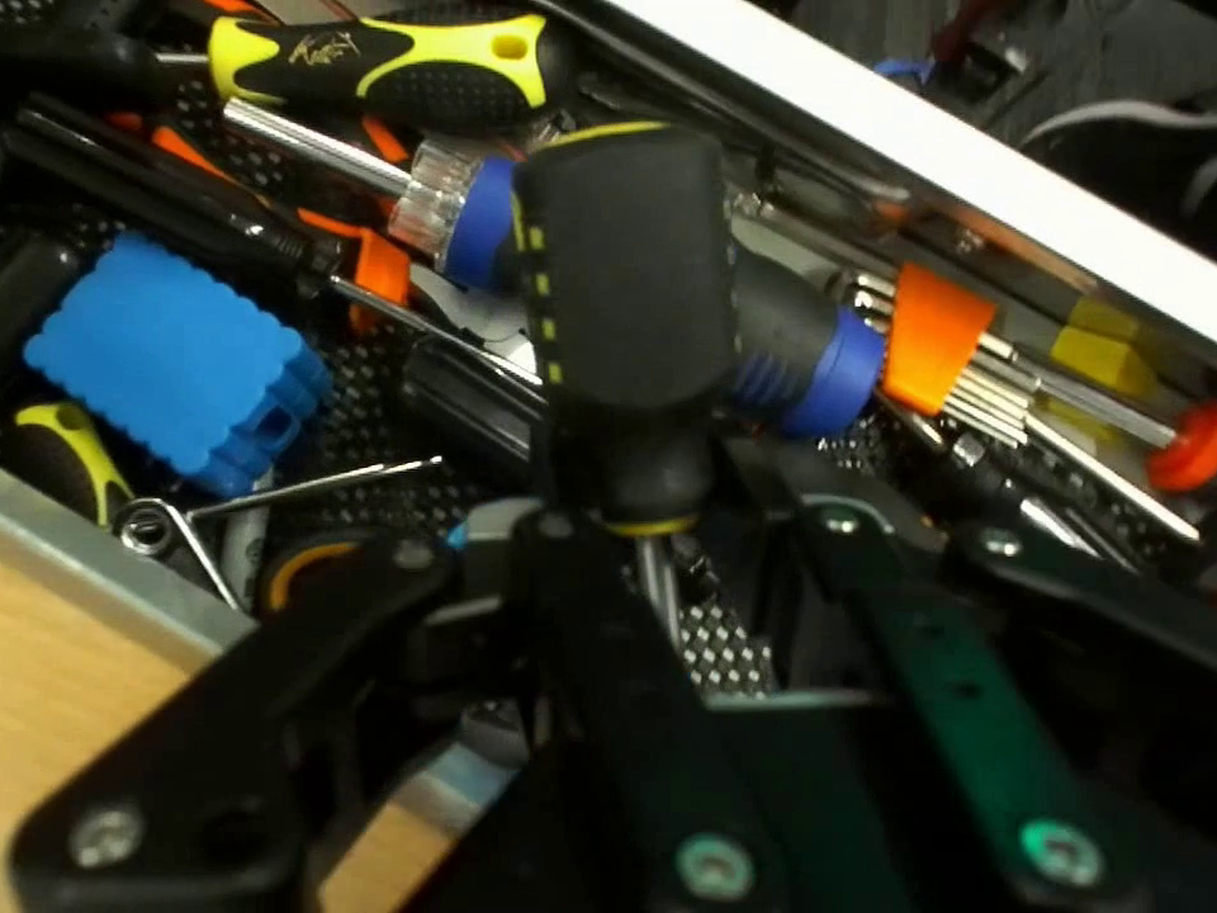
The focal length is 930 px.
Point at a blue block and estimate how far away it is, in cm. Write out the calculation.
Position in the image: (171, 362)
Edge pixels: (75, 284), (291, 443)
Size in the image = √((291 - 75)² + (443 - 284)²) = 268 px
Real size ≈ 8.4 cm
Distance from the camera = focal length × real size / size in the image = 930 × 8.4 / 268 = 29.1 cm
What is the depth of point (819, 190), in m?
0.322
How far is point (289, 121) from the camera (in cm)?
30.5
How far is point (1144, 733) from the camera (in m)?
0.108
